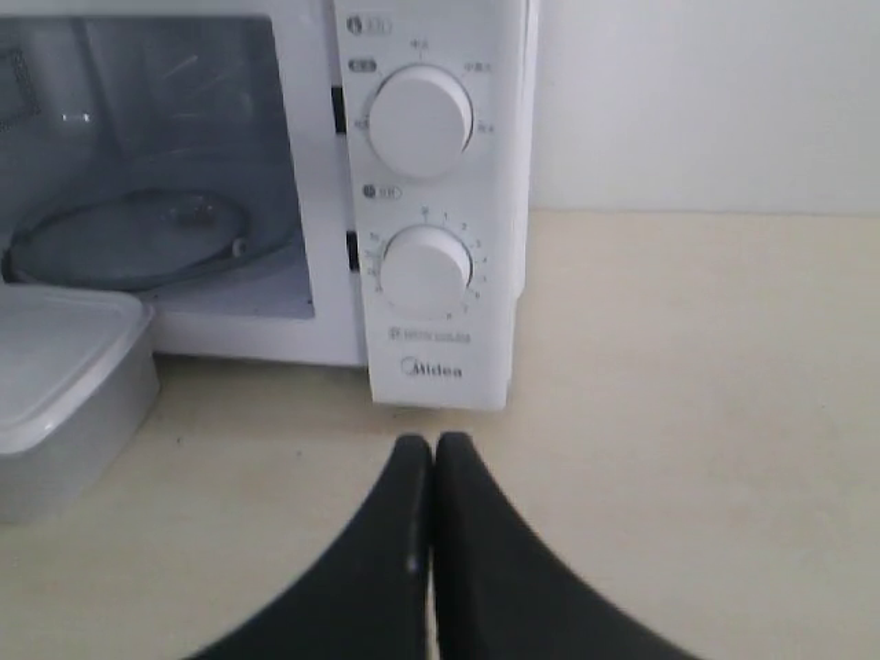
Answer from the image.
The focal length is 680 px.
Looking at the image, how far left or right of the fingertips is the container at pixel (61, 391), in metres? 0.19 metres to the left.
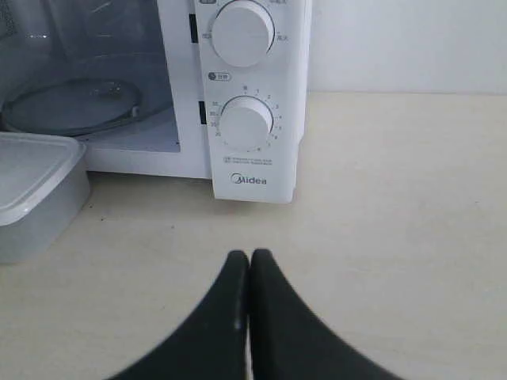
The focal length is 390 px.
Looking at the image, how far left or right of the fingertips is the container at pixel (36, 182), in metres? 0.19 metres to the left.
